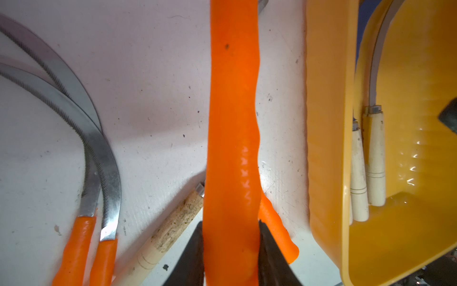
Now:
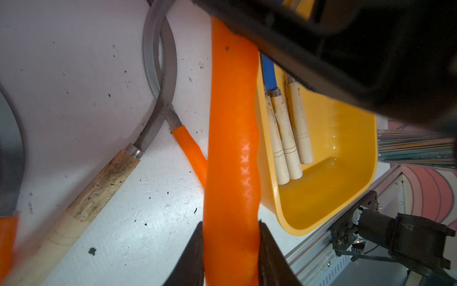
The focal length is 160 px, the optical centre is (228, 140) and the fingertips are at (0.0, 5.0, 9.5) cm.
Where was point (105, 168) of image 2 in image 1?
[180, 206]
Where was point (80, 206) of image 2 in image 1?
[161, 240]
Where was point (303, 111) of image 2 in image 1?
[383, 147]
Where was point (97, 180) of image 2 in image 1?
[174, 218]
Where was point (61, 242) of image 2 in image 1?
[147, 267]
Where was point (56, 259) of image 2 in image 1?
[142, 279]
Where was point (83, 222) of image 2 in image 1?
[163, 253]
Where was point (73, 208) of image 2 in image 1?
[156, 241]
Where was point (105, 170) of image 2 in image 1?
[180, 208]
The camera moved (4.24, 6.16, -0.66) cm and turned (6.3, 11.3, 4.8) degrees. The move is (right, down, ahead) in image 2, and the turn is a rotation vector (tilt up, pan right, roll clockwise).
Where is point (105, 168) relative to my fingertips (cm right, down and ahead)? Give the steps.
Match in image 1: (180, 206)
Lens distortion: small
Corrected for the turn = (180, 206) rotated by (-6.3, -11.3, -4.8) degrees = (146, 240)
Shift in y = 240 - 168 = 72 px
Pixels from centre = 240 - 140 = 100 px
Depth = (focal length * move down - pixels from centre * move ahead) / shift = (160 * 6.16 - 100 * (-0.66)) / 72 = (985.6 - (-66)) / 72 = 1051.6 / 72 = 14.6 cm
Right of the camera: about -11.3 cm
Down from the camera: about 2.3 cm
Offset = (right, down, depth) - fingertips = (-11.3, 2.3, 14.6) - (0.0, 5.0, 9.5) = (-11.3, -2.7, 5.1) cm
Between the fingers? no
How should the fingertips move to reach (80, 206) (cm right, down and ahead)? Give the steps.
Match in image 1: (161, 240)
Lens distortion: small
Corrected for the turn = (161, 240) rotated by (-6.3, -11.3, -4.8) degrees = (123, 288)
Shift in y = 288 - 206 = 82 px
Pixels from centre = 288 - 140 = 148 px
Depth = (focal length * move down - pixels from centre * move ahead) / shift = (160 * 6.16 - 148 * (-0.66)) / 82 = (985.6 - (-97.68)) / 82 = 1083.28 / 82 = 13.2 cm
Right of the camera: about -12.3 cm
Down from the camera: about 5.1 cm
Offset = (right, down, depth) - fingertips = (-12.3, 5.1, 13.2) - (0.0, 5.0, 9.5) = (-12.3, 0.1, 3.7) cm
Between the fingers? no
